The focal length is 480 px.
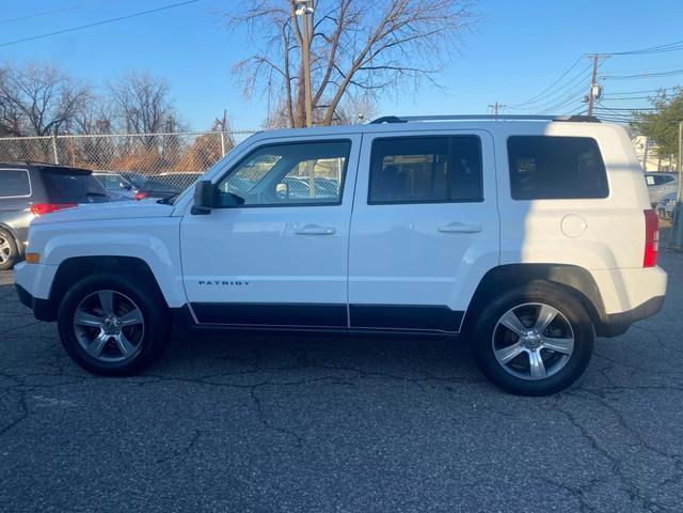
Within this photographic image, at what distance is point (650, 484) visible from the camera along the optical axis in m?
2.48

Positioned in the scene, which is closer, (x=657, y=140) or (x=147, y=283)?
(x=147, y=283)

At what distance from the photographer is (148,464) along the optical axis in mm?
2684

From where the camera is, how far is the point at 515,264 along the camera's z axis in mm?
3354

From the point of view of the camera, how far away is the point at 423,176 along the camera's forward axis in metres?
3.49

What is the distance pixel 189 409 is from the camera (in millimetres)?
3301

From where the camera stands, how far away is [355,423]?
3111 mm

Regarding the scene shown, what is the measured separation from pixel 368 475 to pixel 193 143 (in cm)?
1208

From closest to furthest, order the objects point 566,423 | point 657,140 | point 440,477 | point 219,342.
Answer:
1. point 440,477
2. point 566,423
3. point 219,342
4. point 657,140

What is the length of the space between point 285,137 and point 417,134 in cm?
101

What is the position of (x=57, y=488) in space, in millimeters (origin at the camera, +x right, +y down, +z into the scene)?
(-1469, 1199, 2473)

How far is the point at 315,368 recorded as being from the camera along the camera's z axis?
4.00 meters

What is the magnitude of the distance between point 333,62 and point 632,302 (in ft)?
60.0

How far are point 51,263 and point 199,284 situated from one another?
1239mm

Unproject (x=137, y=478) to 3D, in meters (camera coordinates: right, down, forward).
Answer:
(-1.09, 1.18, 2.56)

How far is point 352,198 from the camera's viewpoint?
11.5ft

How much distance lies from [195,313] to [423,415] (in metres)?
1.87

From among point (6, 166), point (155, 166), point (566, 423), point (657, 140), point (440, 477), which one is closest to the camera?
point (440, 477)

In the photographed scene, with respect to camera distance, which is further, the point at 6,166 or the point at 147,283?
the point at 6,166

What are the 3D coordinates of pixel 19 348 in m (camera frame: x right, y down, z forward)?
(-2.99, 0.86, 4.45)

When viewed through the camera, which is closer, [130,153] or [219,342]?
[219,342]

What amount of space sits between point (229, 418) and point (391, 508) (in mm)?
1314

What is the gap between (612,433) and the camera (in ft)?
9.77
